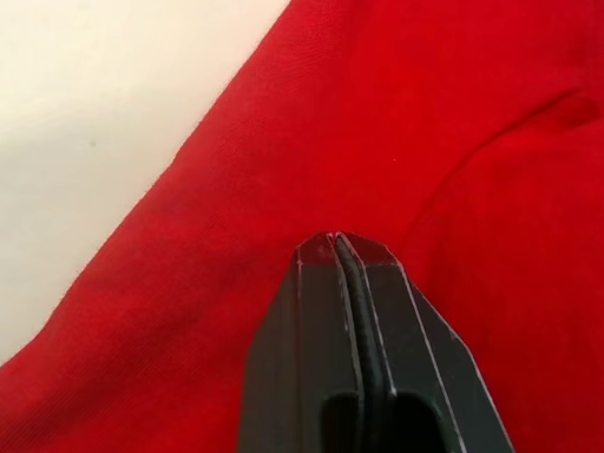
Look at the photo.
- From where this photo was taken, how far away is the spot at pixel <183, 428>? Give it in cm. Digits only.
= 7.9
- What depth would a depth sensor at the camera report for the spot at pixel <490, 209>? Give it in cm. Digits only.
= 10.0
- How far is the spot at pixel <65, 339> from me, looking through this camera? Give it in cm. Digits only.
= 7.9
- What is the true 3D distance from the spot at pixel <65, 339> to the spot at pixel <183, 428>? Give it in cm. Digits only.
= 2.5
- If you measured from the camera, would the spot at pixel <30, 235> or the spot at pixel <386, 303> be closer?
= spot at pixel <386, 303>
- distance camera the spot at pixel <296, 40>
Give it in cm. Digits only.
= 10.8
